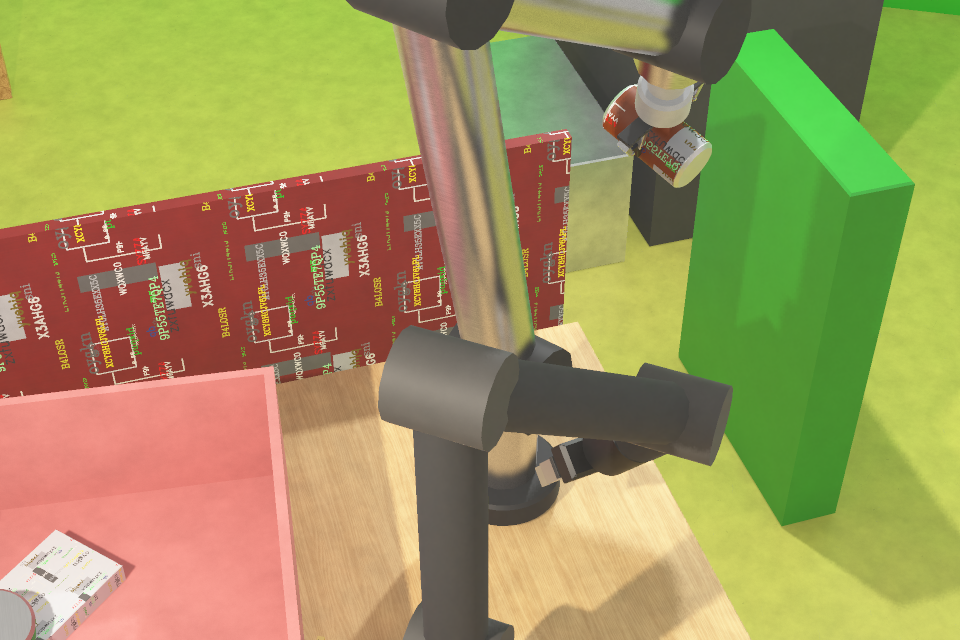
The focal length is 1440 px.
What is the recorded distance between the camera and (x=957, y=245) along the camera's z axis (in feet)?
11.802

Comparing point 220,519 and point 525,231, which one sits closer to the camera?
point 220,519

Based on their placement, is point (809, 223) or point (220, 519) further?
point (809, 223)

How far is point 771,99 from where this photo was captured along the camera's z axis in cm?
257.7

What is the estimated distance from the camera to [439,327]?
200.5 cm

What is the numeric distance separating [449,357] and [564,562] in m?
0.621

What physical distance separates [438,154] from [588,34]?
7.24 inches

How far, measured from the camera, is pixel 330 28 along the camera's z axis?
14.451ft

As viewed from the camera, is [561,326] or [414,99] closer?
[414,99]

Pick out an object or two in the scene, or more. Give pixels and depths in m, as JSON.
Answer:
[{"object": "can", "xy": [661, 144], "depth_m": 1.666}]

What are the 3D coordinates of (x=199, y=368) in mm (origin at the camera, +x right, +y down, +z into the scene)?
(-374, 65, 1922)

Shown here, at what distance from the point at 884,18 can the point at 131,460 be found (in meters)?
3.400

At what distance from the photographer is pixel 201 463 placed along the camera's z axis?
1.710 metres

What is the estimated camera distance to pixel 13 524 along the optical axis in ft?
5.532

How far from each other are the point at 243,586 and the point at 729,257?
1546mm

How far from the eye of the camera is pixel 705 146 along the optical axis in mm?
1664

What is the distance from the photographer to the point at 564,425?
1201mm

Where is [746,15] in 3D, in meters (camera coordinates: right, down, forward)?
(0.276, -0.316, 1.492)
